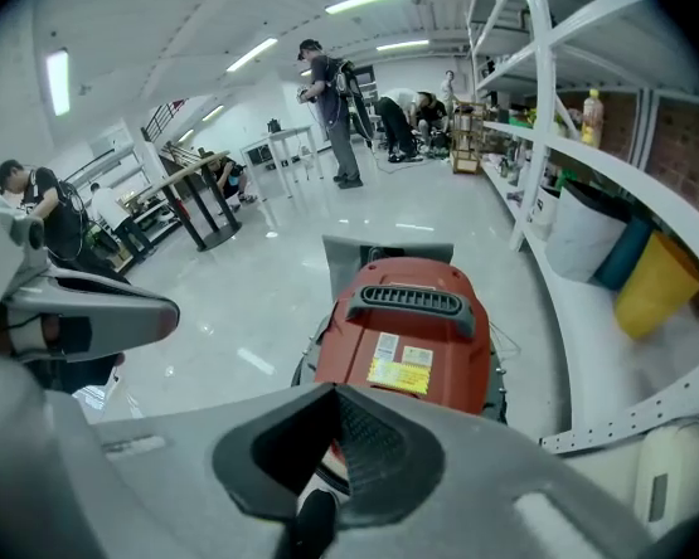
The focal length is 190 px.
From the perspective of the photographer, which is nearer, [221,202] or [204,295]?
[204,295]

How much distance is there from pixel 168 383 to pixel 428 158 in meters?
3.71

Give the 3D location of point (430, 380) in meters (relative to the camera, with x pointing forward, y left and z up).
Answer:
(0.162, -0.078, -0.096)

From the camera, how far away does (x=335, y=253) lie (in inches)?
16.29

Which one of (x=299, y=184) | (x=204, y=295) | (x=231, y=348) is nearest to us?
(x=231, y=348)

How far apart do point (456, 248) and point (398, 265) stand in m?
0.85

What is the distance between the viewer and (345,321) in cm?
22.3

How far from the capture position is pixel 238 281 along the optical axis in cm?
106.2

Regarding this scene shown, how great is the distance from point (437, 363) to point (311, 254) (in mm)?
1025

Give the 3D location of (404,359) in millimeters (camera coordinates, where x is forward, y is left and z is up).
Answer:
(181, -57, -81)

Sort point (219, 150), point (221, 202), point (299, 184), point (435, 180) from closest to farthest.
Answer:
point (221, 202) → point (435, 180) → point (299, 184) → point (219, 150)

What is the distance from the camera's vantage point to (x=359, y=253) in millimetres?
378

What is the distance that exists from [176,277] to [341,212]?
5.156 ft

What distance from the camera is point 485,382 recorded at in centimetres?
16.8

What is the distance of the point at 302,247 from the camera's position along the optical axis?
1205 mm

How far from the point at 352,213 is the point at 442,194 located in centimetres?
80.5

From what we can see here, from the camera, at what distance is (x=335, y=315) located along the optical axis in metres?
0.24

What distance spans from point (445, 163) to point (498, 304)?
2.44m

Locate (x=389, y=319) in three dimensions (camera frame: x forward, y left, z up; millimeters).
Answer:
(212, -46, -45)

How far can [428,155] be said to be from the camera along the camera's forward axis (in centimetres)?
263.2

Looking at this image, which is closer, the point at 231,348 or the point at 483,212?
the point at 231,348

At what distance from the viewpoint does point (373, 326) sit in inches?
8.34

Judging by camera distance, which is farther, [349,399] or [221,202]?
[221,202]
